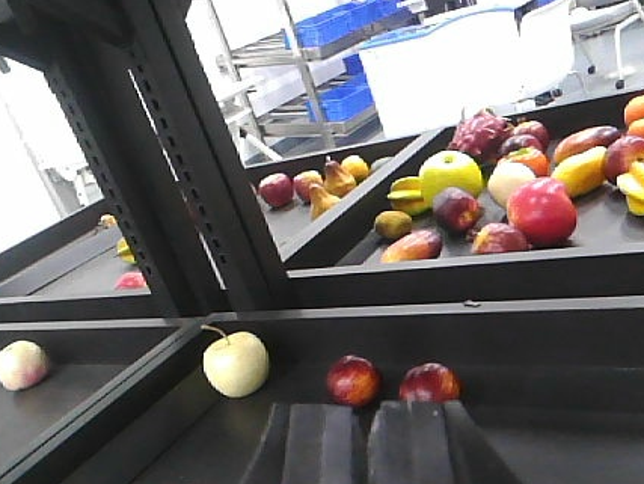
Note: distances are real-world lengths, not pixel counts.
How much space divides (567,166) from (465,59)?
2313mm

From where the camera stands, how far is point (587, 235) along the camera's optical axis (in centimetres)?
104.1

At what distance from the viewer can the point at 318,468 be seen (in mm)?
96

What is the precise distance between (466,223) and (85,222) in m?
1.467

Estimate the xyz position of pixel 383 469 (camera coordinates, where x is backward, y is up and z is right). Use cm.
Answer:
(-9.4, -2.9, 0.8)

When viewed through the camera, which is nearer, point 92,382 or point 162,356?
point 162,356

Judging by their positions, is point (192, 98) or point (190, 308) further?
point (190, 308)

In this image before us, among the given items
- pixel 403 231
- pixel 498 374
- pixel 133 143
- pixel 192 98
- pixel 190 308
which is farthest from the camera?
pixel 403 231

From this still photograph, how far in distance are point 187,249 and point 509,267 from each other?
479mm

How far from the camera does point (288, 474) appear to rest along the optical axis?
9.6cm

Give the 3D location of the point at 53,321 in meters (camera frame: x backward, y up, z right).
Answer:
(-1.412, -0.148, -0.494)

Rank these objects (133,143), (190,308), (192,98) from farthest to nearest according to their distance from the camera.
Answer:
(190,308) > (133,143) > (192,98)

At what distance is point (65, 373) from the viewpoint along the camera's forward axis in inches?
49.03

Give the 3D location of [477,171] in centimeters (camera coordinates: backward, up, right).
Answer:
(-126.3, 12.1, 26.4)

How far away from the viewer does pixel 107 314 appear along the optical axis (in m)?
1.325

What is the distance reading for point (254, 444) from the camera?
839 mm

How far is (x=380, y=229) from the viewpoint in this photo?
4.210 feet

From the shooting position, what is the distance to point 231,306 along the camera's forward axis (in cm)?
105.1

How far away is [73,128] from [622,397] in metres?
0.768

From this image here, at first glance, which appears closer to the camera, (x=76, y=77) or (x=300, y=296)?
(x=76, y=77)

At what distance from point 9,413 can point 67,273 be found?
0.740m

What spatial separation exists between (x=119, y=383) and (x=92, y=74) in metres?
0.410

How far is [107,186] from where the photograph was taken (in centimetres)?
105.5
